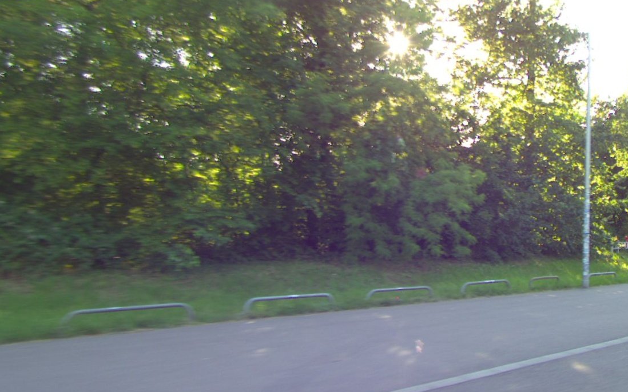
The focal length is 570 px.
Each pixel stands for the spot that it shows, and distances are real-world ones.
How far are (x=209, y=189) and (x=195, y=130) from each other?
142cm

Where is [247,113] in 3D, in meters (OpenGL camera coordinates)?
(-1.80, 2.23, -16.66)

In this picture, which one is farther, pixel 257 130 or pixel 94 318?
pixel 257 130

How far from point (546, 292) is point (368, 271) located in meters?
5.01

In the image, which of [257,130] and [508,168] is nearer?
[257,130]

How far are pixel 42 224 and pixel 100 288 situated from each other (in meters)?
1.95

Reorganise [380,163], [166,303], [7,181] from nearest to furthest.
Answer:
[166,303], [7,181], [380,163]

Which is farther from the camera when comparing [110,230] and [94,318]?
[110,230]

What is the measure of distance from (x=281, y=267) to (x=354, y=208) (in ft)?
8.80

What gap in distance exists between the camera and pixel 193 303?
11.0 metres

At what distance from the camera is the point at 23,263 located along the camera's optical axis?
12.8 m

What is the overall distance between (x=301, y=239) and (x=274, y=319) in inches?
381

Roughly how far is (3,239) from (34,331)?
5.02 m

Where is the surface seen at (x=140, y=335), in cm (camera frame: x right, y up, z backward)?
(-246, -195, -854)

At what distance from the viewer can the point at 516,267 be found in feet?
62.7

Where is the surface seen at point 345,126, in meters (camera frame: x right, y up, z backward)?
(0.94, 1.94, -16.61)

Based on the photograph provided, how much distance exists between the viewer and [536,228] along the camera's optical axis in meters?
20.4

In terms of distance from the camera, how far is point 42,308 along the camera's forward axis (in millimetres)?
10675

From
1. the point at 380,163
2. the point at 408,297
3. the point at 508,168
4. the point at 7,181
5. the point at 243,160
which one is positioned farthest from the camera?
the point at 508,168

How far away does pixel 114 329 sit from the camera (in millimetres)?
9009

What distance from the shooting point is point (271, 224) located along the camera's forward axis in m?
18.1

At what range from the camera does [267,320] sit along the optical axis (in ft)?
31.9

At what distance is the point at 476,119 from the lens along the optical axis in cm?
2078
